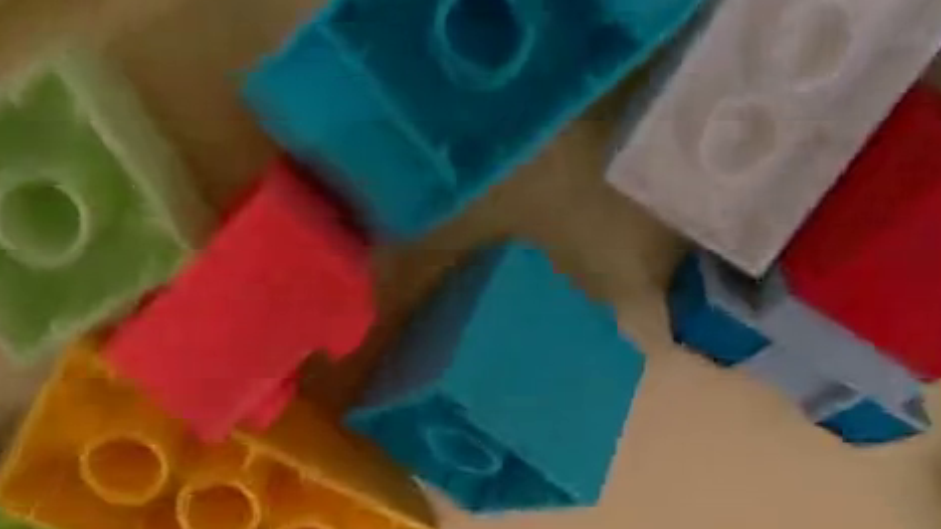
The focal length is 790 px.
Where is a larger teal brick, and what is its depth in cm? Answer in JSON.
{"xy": [479, 27], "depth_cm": 10.4}
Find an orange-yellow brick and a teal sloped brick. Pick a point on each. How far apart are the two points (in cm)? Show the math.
Orange-yellow brick: pixel (220, 519), depth ≈ 12.7 cm
Teal sloped brick: pixel (503, 379), depth ≈ 11.4 cm
Difference across the image ≈ 5.0 cm
Depth difference = 12.7 − 11.4 = 1.3 cm
Straight-line distance = √(difference across the image² + depth difference²) = √(5.0² + 1.3²) = 5.2 cm
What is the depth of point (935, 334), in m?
0.121
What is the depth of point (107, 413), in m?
0.119
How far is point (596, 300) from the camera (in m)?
0.139
